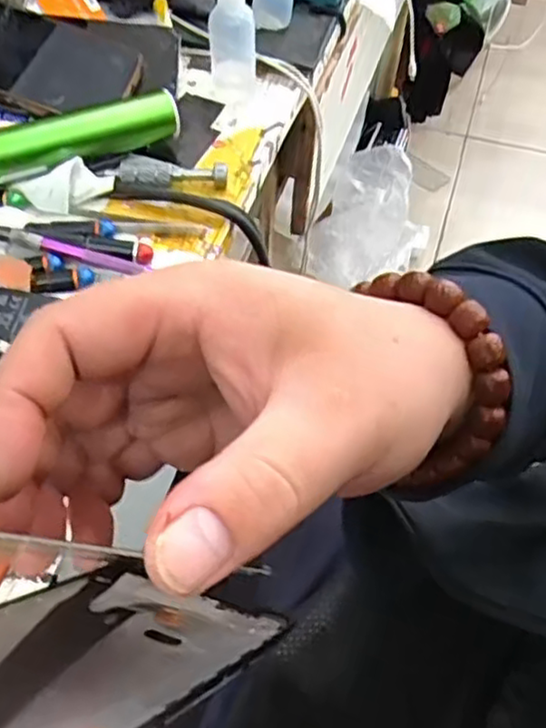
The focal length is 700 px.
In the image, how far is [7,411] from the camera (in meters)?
0.175

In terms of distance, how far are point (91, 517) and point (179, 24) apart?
1.764 ft

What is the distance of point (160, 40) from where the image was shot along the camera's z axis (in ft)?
1.917

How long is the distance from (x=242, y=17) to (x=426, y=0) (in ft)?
4.844

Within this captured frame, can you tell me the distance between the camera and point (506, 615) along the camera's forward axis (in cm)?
26.2

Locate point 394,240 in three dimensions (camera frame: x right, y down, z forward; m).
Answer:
(0.252, -0.256, 1.471)

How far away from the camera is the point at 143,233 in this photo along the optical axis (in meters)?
0.478

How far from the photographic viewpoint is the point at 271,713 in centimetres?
38.1

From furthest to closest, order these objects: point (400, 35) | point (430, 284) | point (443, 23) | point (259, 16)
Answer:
1. point (443, 23)
2. point (400, 35)
3. point (259, 16)
4. point (430, 284)

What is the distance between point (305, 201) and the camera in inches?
28.45

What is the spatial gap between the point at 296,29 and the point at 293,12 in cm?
1.9

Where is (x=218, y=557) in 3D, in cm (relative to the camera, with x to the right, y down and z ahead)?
(-1.2, 4.1, 14.8)

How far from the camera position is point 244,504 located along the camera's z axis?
5.96 inches

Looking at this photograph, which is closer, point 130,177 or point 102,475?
point 102,475

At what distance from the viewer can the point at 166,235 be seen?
1.565 feet

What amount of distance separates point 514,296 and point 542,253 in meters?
0.035

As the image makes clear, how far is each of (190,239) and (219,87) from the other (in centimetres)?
18.0

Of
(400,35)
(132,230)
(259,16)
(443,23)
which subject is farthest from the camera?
(443,23)

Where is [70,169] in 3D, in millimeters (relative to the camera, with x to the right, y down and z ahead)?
(-138, -132, 479)

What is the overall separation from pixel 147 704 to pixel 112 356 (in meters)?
0.087

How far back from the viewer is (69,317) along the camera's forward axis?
0.183m

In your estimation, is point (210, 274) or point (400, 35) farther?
point (400, 35)

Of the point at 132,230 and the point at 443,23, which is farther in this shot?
the point at 443,23
